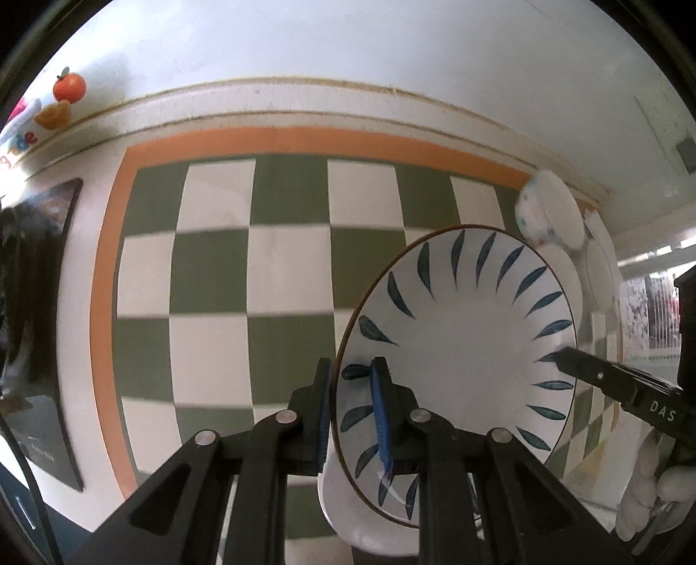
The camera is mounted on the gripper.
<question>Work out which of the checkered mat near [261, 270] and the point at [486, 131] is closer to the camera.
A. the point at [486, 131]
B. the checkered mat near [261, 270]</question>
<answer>B. the checkered mat near [261, 270]</answer>
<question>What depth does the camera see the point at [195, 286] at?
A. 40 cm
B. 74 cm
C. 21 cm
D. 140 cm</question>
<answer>C. 21 cm</answer>
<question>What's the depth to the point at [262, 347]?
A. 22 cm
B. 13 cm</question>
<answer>A. 22 cm</answer>
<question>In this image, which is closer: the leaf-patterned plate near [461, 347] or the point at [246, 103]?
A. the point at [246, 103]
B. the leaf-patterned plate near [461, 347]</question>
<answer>B. the leaf-patterned plate near [461, 347]</answer>
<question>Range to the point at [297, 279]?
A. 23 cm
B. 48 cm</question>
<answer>A. 23 cm</answer>
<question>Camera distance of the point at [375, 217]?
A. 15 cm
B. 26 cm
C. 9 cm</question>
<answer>B. 26 cm</answer>
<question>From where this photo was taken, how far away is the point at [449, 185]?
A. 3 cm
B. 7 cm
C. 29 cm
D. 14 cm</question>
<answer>C. 29 cm</answer>
